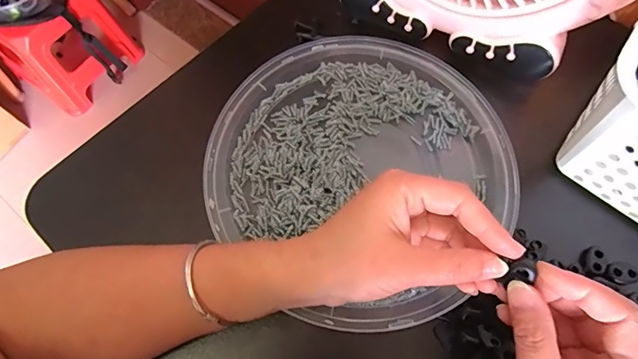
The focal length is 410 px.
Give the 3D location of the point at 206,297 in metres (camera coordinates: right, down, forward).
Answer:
(-0.064, 0.068, 0.234)

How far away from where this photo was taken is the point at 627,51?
0.247 meters

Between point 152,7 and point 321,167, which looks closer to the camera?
point 321,167

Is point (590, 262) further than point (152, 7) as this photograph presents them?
No

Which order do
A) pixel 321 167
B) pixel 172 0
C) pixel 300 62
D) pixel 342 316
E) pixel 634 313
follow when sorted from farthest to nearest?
pixel 172 0, pixel 300 62, pixel 321 167, pixel 342 316, pixel 634 313

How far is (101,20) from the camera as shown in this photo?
1173mm

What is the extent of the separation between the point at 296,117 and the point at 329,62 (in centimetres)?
6.3

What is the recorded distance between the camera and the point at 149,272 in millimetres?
248

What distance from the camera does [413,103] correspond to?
13.93 inches

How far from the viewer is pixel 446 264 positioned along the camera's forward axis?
0.213m

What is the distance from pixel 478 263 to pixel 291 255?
0.101m

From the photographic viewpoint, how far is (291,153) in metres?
0.333

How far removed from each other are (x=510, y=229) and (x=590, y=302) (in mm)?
109

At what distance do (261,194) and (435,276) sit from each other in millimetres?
158

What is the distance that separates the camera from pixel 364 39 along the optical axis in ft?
1.209

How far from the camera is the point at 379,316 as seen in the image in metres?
0.283

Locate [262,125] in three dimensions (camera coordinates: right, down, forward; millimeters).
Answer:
(-48, -46, 346)

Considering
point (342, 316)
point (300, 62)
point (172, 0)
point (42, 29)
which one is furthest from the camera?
point (172, 0)

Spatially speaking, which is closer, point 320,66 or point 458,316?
point 458,316

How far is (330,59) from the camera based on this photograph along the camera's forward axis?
366 mm

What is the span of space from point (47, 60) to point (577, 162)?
1.300 metres

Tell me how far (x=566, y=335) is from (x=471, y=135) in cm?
17.1

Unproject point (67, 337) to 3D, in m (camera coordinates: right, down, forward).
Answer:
(-0.148, 0.093, 0.240)
